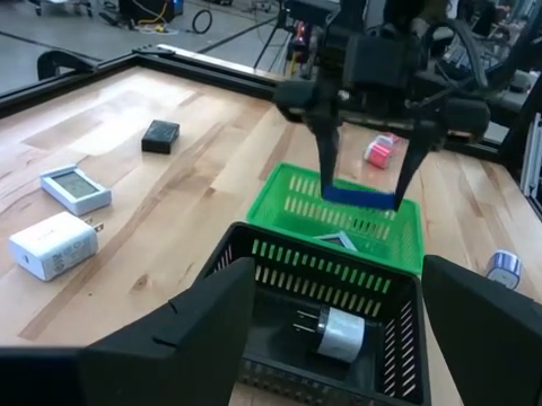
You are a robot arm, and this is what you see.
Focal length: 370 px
Pulled directly away from the camera, would the white charger lead the way ahead of the black block at pixel (160,134)?

no

Measuring horizontal pixel position from the image's left edge, is the white plug adapter nearer to that edge than the black block at pixel (160,134)?

no

A cursor meant for the white plug adapter was placed on the black block at pixel (160,134) by mistake. Which direction, as seen in this photo, corrects it: right or left?

right

Suppose a radar at the camera lens pinged once. Would the echo off the white charger arrive before the echo off the black block at pixel (160,134)?

yes

Picture a shutter sliding up over the image from the bottom. Which gets covered first: the black block at pixel (160,134) or the white charger?

the white charger

Would the white plug adapter have a smaller row number than the white charger in an image array where row 0 is the top?

no

